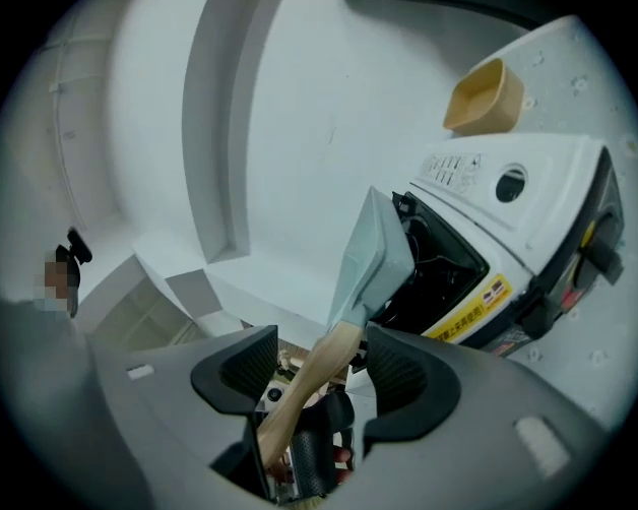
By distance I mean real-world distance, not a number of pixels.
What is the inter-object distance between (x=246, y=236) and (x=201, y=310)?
2.032ft

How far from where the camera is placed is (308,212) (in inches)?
19.73

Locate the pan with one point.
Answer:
(372, 261)

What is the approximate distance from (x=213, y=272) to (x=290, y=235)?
1.271ft

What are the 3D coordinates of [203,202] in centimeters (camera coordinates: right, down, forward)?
(-45.3, -20.6, 50.4)

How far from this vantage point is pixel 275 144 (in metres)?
0.400

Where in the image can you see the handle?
(317, 367)

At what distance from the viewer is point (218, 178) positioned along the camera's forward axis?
1.683 ft

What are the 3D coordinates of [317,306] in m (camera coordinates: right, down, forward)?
(-0.006, 0.207, 0.599)

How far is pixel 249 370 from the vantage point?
6.1 cm

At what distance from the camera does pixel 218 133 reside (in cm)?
40.2

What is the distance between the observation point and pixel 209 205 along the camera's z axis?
538 mm

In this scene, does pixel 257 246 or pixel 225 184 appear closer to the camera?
pixel 225 184

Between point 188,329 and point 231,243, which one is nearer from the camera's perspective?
point 231,243

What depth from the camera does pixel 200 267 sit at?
2.030 feet

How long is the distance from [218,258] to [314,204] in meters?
0.508

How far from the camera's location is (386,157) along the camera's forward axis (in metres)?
0.335

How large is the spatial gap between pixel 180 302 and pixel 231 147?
2.822 feet

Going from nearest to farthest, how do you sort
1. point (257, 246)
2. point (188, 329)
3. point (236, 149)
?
point (236, 149) → point (257, 246) → point (188, 329)
